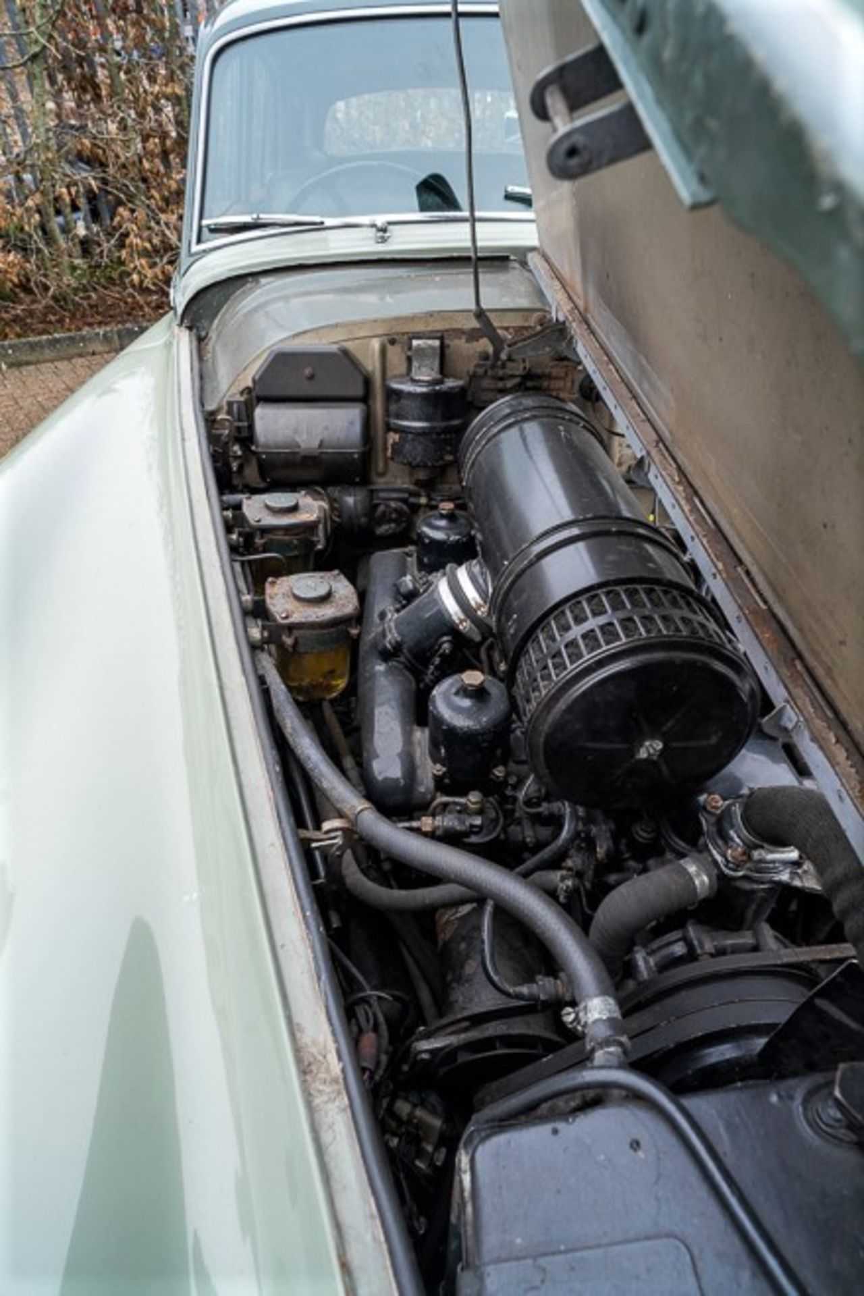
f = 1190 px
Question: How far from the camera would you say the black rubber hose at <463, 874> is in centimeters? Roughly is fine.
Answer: ~103 centimeters

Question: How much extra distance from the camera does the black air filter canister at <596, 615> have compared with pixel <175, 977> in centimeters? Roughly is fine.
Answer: ~16 centimeters

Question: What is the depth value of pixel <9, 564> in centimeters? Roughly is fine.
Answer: ~136 centimeters

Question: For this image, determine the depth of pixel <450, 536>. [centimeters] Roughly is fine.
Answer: ~147 centimeters

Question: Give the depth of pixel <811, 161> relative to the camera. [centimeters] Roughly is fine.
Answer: ~59 centimeters

